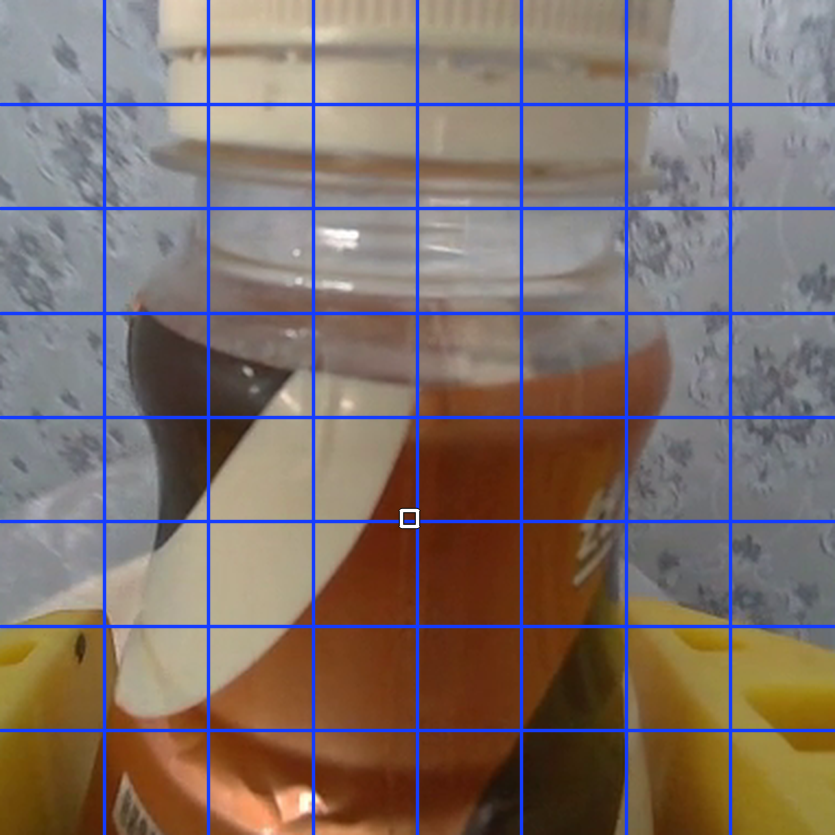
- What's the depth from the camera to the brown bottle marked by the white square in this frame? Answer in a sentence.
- The camera sees the brown bottle marked by the white square at a depth of 5.8 cm.
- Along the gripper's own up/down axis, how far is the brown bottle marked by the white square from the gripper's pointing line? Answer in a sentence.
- The TCP, moving up or down in the tool frame to center on the brown bottle marked by the white square, needs to go 3.5 cm up.
